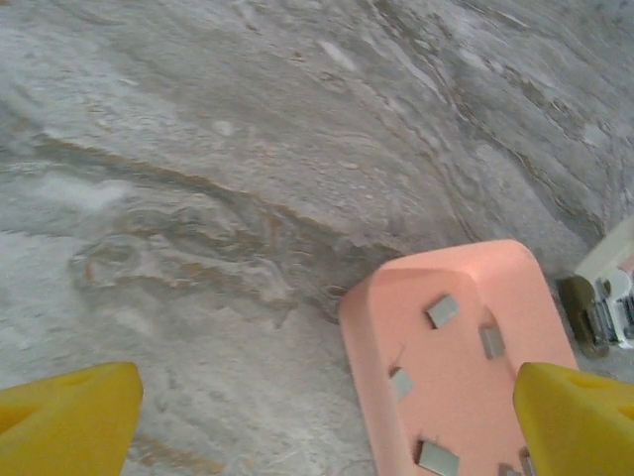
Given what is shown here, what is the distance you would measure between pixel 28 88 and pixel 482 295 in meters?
0.287

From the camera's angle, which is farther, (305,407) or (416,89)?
(416,89)

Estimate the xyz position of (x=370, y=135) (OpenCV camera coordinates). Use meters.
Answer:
(0.034, -0.072, 0.273)

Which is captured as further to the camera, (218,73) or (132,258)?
(218,73)

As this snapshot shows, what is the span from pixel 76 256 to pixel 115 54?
0.374 feet

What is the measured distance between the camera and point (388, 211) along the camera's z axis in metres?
0.258

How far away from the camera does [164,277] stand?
185 millimetres

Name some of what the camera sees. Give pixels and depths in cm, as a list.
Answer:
- stapler (594, 312): 29.4 cm
- tray (446, 269): 26.0 cm

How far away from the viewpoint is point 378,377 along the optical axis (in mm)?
177

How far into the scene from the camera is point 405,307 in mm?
237

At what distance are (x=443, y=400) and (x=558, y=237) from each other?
194 mm

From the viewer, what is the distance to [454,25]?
0.365 m

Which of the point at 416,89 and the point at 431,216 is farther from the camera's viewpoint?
the point at 416,89

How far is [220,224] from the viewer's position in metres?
0.205

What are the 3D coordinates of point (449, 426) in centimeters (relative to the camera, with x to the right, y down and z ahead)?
(7.4, 11.0, 22.5)

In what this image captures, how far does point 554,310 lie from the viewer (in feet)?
0.762

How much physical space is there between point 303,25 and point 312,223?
0.152 m

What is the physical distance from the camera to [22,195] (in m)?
0.169
